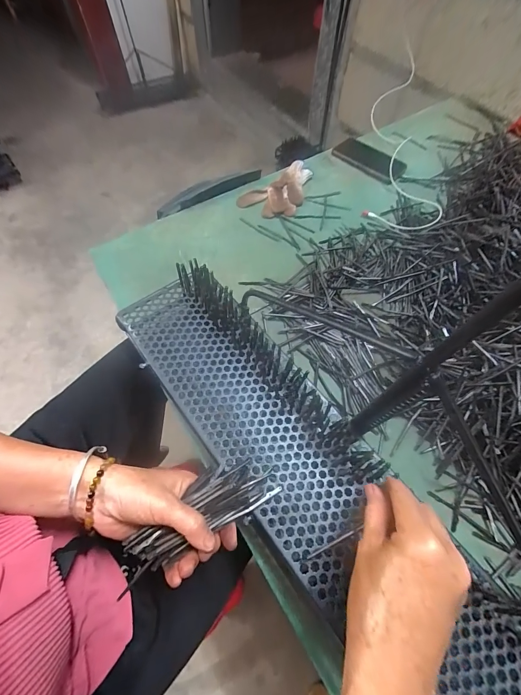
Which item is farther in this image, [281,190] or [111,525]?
[281,190]

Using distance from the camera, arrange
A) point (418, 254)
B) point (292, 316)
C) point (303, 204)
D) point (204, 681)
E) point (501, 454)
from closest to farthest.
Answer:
1. point (501, 454)
2. point (292, 316)
3. point (418, 254)
4. point (303, 204)
5. point (204, 681)

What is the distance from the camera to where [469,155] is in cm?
71.5

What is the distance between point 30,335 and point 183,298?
114.4 cm

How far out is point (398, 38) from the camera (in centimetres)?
91.0

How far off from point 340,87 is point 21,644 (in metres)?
1.57

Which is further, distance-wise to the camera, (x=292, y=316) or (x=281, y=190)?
(x=281, y=190)

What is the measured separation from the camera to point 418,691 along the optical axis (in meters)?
0.17

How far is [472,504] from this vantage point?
379mm

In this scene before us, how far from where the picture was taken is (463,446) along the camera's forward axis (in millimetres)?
390

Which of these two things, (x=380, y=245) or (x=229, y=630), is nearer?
(x=380, y=245)

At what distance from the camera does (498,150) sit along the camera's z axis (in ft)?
2.27

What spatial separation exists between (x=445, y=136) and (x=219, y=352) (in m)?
0.83

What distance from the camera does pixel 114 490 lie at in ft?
0.85

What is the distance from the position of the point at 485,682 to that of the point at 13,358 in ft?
4.89

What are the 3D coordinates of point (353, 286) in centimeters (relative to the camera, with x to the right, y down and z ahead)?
(16.3, -10.8, 53.5)

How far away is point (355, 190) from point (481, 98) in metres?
0.52

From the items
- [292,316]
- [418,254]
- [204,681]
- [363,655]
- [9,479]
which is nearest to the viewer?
[363,655]

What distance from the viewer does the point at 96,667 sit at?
0.942 feet

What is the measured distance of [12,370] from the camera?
1.18 m

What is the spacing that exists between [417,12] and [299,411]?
1.18 m

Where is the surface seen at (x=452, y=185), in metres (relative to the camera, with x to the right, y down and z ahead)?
(0.416, -0.350, 0.657)

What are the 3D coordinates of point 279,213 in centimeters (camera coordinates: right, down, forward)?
(3.8, -27.3, 61.7)
